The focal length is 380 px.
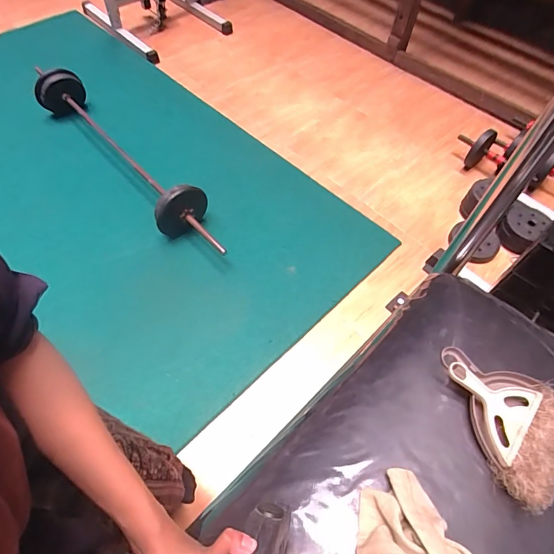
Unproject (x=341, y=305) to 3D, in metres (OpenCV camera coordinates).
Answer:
(0.244, 0.108, 1.432)

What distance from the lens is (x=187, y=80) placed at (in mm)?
2015

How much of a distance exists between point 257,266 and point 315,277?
0.225 metres

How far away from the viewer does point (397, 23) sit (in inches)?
88.54

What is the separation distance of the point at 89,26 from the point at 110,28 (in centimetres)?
14.6

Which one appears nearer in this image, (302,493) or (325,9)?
(302,493)

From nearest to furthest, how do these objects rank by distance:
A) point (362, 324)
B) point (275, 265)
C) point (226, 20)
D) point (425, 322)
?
1. point (425, 322)
2. point (362, 324)
3. point (275, 265)
4. point (226, 20)

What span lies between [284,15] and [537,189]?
5.579 ft

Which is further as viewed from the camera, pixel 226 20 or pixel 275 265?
pixel 226 20

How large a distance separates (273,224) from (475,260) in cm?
81.3

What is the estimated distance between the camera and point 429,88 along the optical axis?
6.770ft

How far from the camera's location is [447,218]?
63.24 inches

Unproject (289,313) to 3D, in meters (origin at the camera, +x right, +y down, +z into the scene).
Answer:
(0.046, 0.128, 1.341)

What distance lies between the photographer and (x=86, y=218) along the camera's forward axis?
1.647m

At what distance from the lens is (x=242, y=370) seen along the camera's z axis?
1.227 meters

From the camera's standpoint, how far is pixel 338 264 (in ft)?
4.838

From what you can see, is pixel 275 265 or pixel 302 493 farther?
pixel 275 265

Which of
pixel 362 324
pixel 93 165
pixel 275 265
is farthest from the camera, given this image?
pixel 93 165

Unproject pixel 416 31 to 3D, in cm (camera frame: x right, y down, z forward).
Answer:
(81.1, -143.4, 222.1)

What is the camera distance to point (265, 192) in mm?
1711

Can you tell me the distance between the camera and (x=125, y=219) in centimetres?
156.6

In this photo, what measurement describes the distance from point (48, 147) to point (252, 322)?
1.322 m

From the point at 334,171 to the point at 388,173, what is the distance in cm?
23.9
